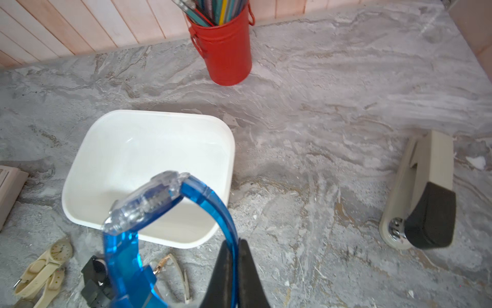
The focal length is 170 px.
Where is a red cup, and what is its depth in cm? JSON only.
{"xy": [221, 43], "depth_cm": 26.4}
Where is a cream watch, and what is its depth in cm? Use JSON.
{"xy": [43, 274], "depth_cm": 26.2}
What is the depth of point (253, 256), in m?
0.243
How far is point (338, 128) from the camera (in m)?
0.282
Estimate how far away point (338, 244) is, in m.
0.232
